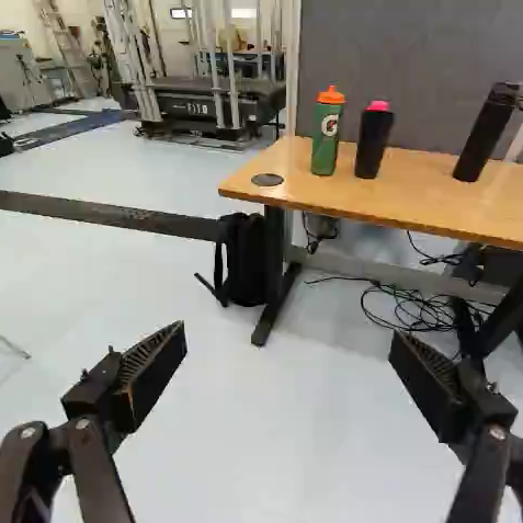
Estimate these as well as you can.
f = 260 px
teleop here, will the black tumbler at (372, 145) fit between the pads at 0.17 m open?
Yes.

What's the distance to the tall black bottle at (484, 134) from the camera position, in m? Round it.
Roughly 0.71 m from the viewpoint.

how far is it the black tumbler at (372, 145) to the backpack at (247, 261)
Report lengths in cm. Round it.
70 cm

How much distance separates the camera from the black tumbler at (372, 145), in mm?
I'd say 712 mm.

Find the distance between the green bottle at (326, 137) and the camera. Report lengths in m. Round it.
That's 0.71 m.

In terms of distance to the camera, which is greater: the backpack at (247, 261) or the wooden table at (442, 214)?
It would be the backpack.

